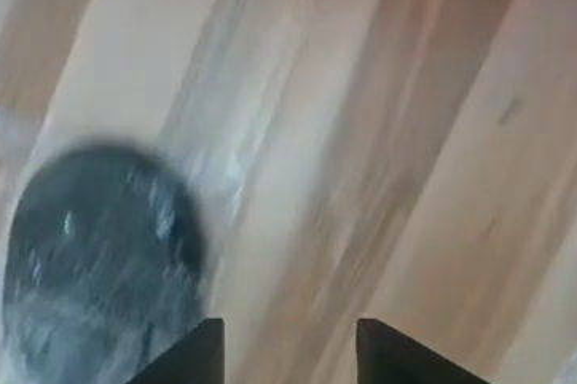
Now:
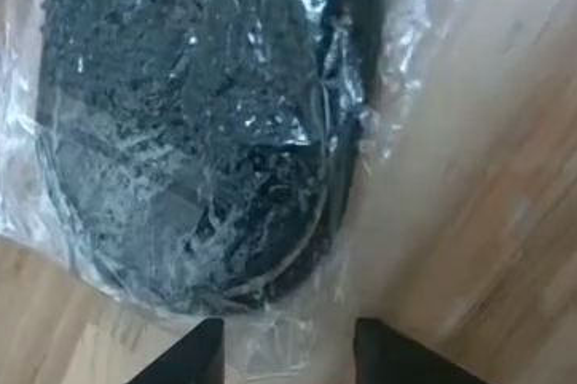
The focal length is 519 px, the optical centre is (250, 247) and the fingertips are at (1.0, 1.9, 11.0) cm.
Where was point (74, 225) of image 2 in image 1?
[28, 370]
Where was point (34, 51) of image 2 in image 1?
[2, 258]
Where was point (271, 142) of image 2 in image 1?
[150, 303]
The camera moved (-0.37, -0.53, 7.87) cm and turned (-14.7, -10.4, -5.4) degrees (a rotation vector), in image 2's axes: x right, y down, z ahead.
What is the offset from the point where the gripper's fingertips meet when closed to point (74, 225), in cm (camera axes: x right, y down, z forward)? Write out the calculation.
Same point in image 1: (28, 370)
Lens distortion: small
With the camera's turn undone = (28, 370) rotated by (14.7, 10.4, 5.4) degrees = (133, 216)
Shift in x = 133 − 74 = 59 px
Pixels from centre = 133 − 250 = -117 px
Depth = (focal length × move right − pixels from centre × move ahead) ÷ shift = (519 × (-0.37) − (-117) × 7.87) ÷ 59 = (-192.03 − (-920.79)) ÷ 59 = 728.76 ÷ 59 = 12.4 cm
Right of the camera = (x − centre x) × depth ÷ focal length = (74 − 250) × 12.4 ÷ 519 = -4.2 cm
Down from the camera = (y − centre y) × depth ÷ focal length = (225 − 247) × 12.4 ÷ 519 = -0.5 cm
From the fingertips = (right, down, depth) − fingertips = (-4.2, -0.5, 12.4) − (1.0, 1.9, 11.0) = (-5.2, -2.4, 1.4) cm
Between the fingers? no
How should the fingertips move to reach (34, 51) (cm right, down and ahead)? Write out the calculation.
Same point in image 1: (2, 258)
Lens distortion: small
With the camera's turn undone = (2, 258) rotated by (14.7, 10.4, 5.4) degrees = (110, 108)
Shift in x = 110 − 34 = 76 px
Pixels from centre = 110 − 250 = -140 px
Depth = (focal length × move right − pixels from centre × move ahead) ÷ shift = (519 × (-0.37) − (-140) × 7.87) ÷ 76 = (-192.03 − (-1101.8)) ÷ 76 = 909.77 ÷ 76 = 12.0 cm
Right of the camera = (x − centre x) × depth ÷ focal length = (34 − 250) × 12.0 ÷ 519 = -5.0 cm
Down from the camera = (y − centre y) × depth ÷ focal length = (51 − 247) × 12.0 ÷ 519 = -4.5 cm
From the fingertips = (right, down, depth) − fingertips = (-5.0, -4.5, 12.0) − (1.0, 1.9, 11.0) = (-6.0, -6.4, 1.0) cm
Between the fingers? no
